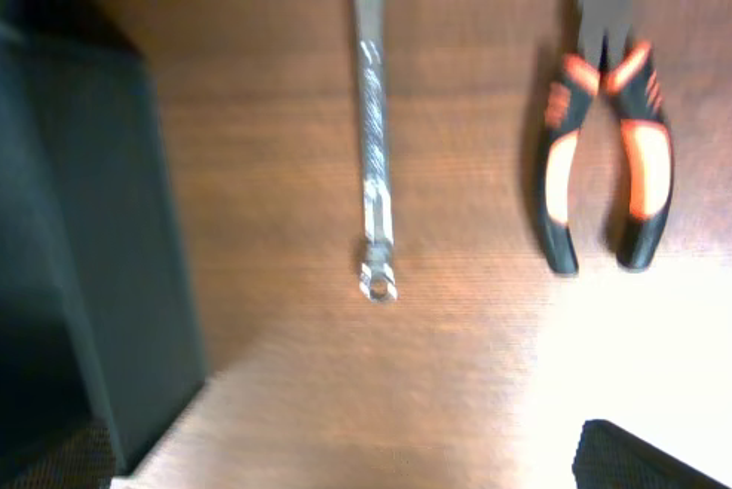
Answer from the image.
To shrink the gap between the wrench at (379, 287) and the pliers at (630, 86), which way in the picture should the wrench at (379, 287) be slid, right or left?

right

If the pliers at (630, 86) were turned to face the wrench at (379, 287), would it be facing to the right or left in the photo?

left

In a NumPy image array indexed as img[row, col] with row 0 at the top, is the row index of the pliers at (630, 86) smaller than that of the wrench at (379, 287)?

yes

